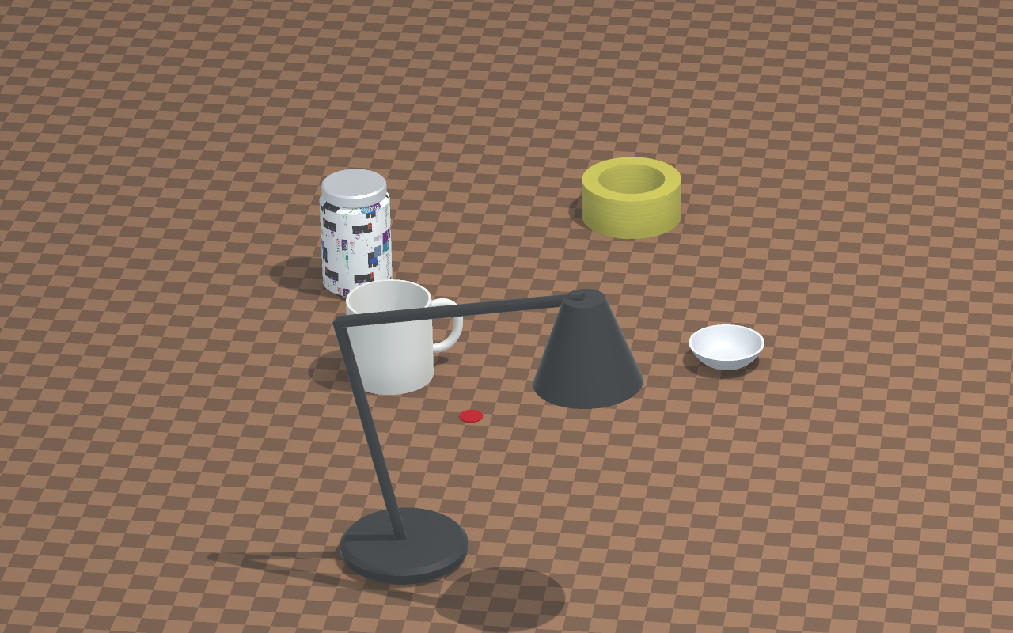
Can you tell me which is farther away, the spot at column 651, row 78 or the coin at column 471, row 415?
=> Between the spot at column 651, row 78 and the coin at column 471, row 415, the one lying at greater depth is the spot at column 651, row 78.
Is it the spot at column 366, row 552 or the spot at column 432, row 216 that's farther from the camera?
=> Of the spot at column 366, row 552 and the spot at column 432, row 216, the more distant from the viewpoint is the spot at column 432, row 216.
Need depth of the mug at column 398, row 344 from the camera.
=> From the viewpoint of this photo, the mug at column 398, row 344 is 4.42 metres away.
